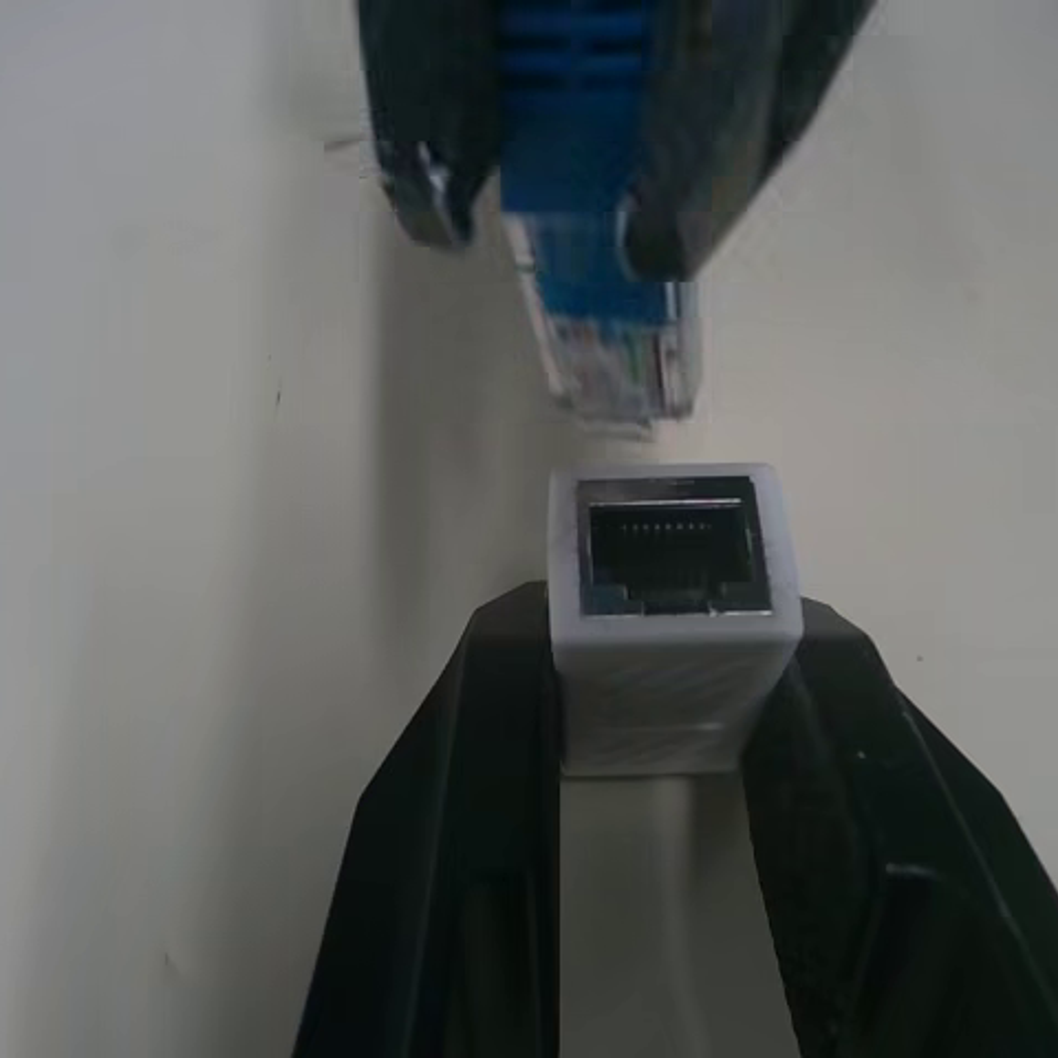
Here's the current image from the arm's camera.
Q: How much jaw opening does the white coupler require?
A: 2.0 cm
